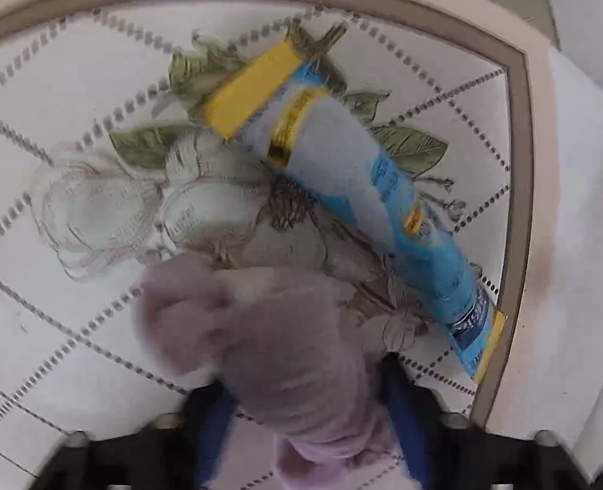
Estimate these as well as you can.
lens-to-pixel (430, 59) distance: 12.1 cm
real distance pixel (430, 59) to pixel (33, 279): 19.0 cm
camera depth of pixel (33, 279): 9.2 cm
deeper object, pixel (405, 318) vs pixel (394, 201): Pixel (405, 318)
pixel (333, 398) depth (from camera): 8.6 cm
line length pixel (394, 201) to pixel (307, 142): 3.3 cm
